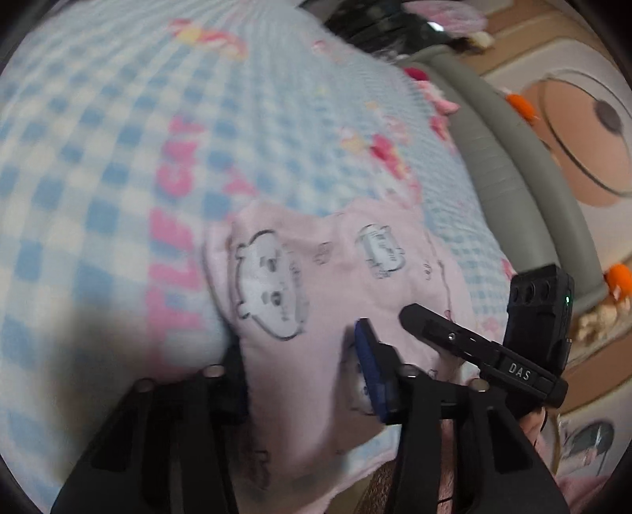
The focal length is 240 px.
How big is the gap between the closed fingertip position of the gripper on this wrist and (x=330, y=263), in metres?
0.04

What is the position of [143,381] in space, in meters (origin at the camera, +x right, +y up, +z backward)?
(-0.059, -0.042, -0.063)

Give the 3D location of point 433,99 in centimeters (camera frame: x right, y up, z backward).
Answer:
(48.1, 62.9, -70.2)

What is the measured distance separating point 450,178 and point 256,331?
71.7 centimetres

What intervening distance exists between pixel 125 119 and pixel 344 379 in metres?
0.18

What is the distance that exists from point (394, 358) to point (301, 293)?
0.05 metres

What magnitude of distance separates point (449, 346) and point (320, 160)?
0.19 metres

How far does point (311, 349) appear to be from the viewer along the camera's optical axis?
0.11 m

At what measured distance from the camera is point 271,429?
8.5 centimetres

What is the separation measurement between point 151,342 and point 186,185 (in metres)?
0.08

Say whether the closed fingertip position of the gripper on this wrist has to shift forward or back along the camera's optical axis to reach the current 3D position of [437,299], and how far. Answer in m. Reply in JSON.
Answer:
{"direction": "forward", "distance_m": 0.028}

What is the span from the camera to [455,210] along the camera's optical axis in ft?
1.67

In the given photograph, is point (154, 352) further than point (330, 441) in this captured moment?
No

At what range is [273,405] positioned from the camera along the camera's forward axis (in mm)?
89

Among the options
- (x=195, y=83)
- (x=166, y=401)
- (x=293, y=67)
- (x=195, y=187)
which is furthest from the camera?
(x=293, y=67)

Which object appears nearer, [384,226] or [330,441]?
[330,441]

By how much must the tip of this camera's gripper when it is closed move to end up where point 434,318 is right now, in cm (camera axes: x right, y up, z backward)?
(8.2, -0.2, -1.1)

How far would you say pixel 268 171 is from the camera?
15.3 cm

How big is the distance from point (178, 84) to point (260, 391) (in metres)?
0.20

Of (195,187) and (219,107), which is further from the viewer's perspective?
(219,107)

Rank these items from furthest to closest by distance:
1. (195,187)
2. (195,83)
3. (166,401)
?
(195,83) > (195,187) > (166,401)

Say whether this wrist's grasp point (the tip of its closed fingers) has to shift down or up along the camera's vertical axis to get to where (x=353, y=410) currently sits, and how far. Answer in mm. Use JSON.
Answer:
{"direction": "down", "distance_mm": 39}

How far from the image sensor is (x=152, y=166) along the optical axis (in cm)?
9.7

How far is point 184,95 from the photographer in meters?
0.12

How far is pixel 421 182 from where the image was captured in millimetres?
491

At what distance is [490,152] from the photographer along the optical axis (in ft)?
2.37

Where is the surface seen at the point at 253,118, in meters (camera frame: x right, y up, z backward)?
(-0.044, 0.112, -0.164)
